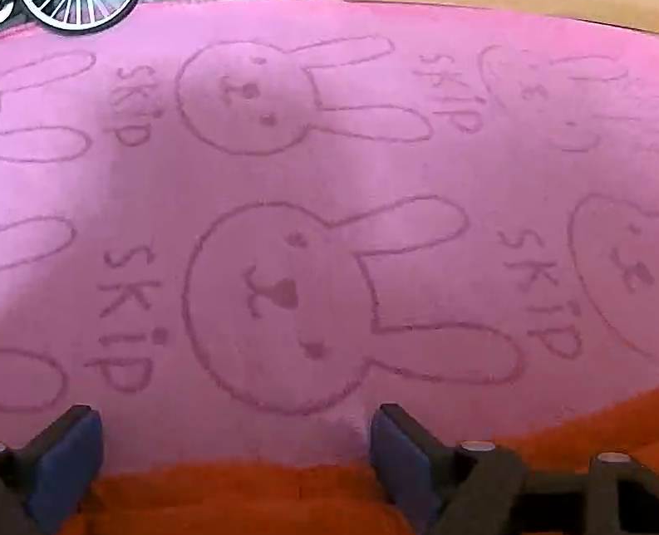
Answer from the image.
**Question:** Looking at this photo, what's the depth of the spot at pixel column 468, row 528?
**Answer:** 74 millimeters

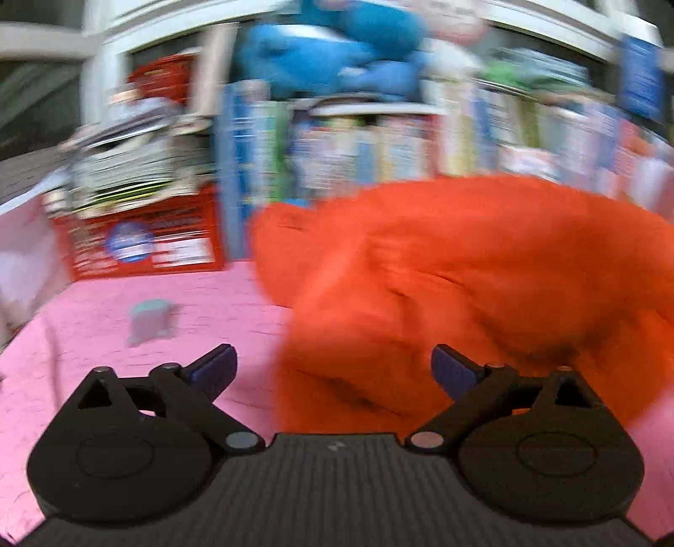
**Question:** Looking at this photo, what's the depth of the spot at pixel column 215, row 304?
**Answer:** 374 millimeters

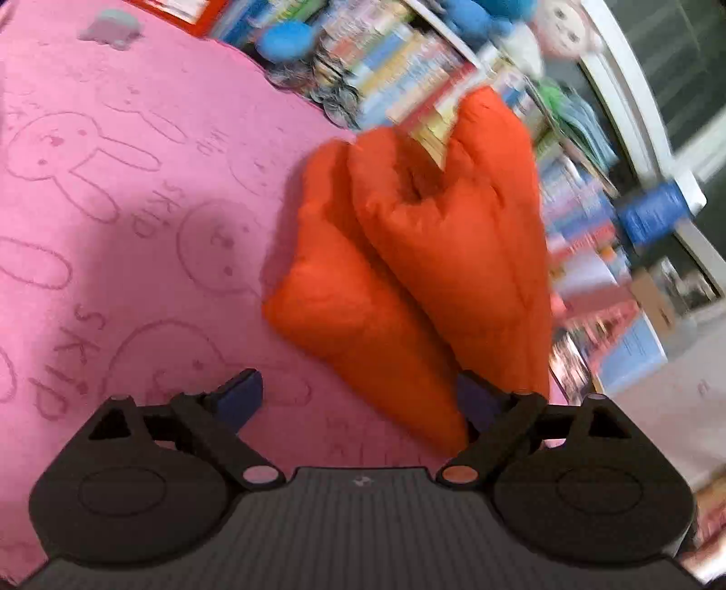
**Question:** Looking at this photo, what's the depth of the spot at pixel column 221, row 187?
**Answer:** 217 millimeters

